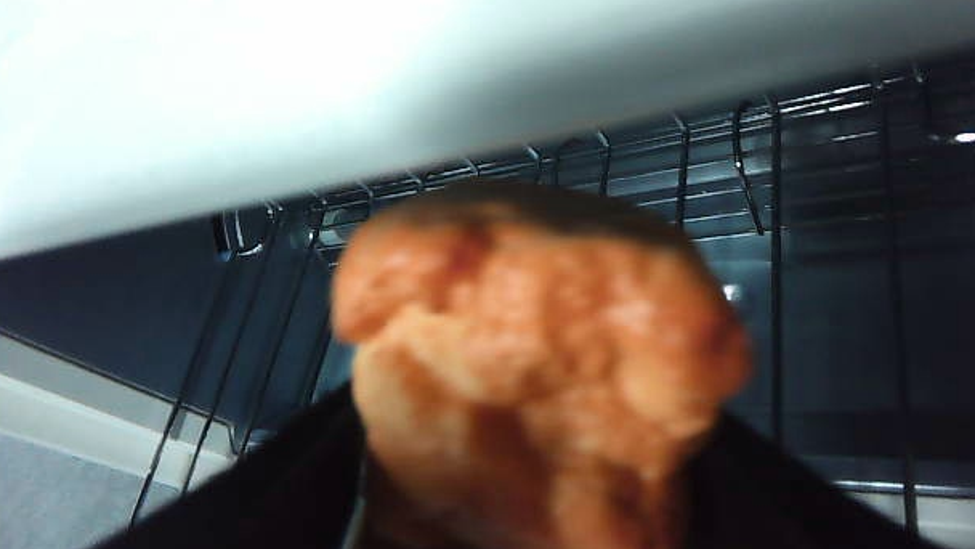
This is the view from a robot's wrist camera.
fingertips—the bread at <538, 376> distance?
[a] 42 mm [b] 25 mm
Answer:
a
